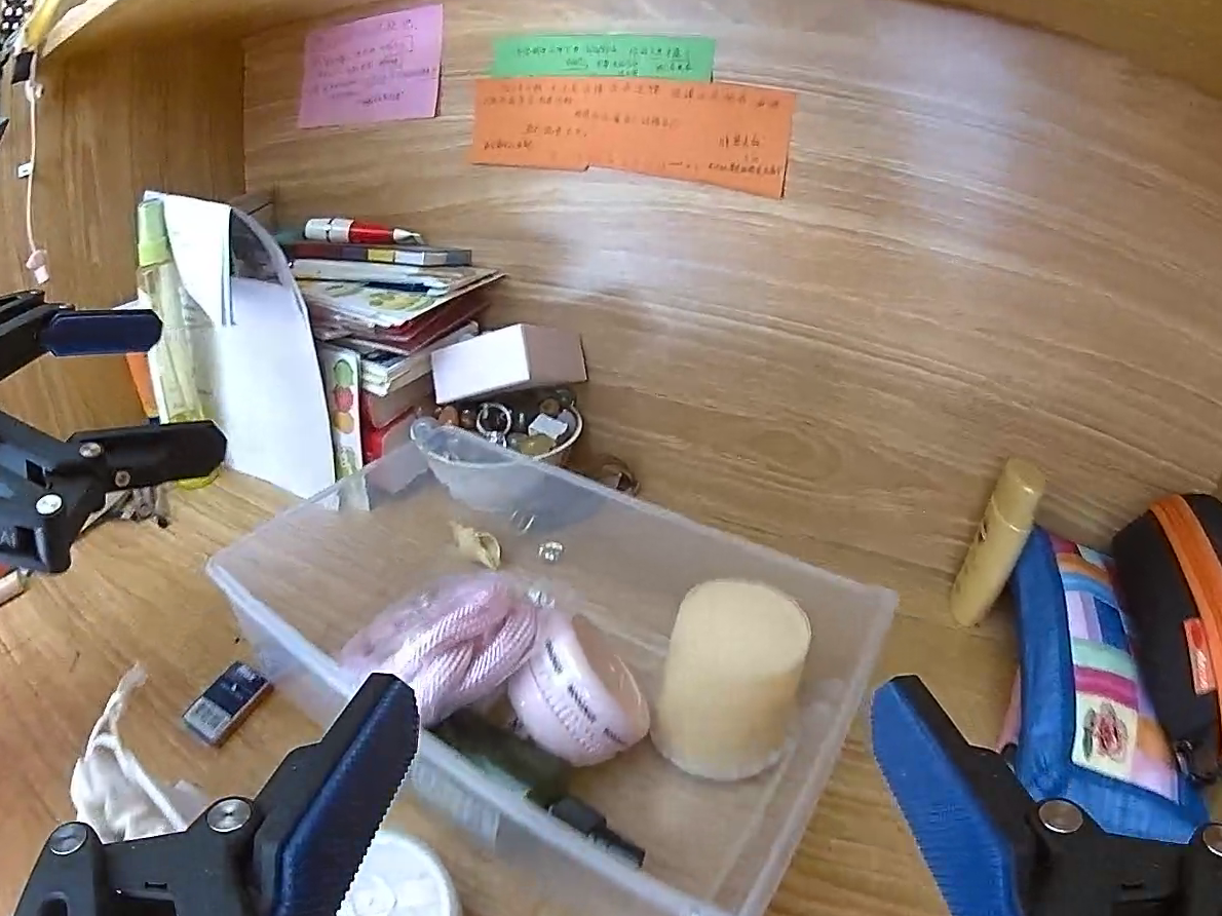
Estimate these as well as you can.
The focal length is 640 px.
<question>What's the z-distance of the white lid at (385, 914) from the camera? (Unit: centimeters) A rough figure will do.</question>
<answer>17</answer>
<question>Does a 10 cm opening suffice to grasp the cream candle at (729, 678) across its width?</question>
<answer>yes</answer>
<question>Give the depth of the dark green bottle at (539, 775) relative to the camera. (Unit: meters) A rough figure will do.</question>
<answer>0.21</answer>
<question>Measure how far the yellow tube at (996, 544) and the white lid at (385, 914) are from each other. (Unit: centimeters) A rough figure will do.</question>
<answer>34</answer>
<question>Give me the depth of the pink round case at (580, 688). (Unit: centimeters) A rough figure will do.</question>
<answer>22</answer>
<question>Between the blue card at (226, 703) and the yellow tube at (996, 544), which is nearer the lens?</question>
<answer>blue card</answer>
